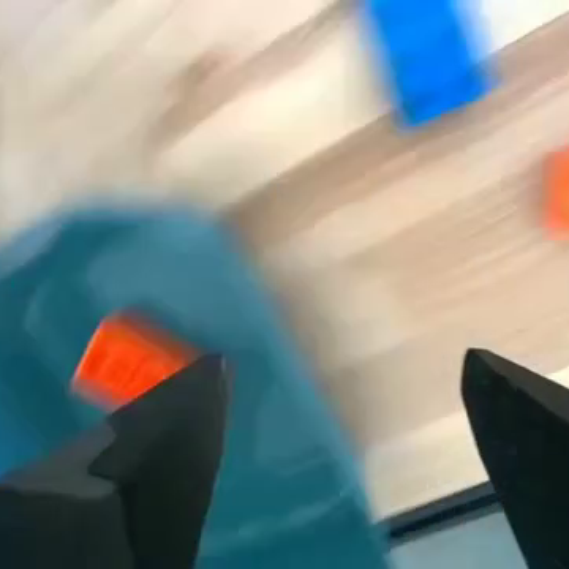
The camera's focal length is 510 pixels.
Tell the distance of the fingers tips to the blue studded plastic brick at (432, 49).
(A) 157 mm (B) 25 mm (C) 85 mm (D) 46 mm
A
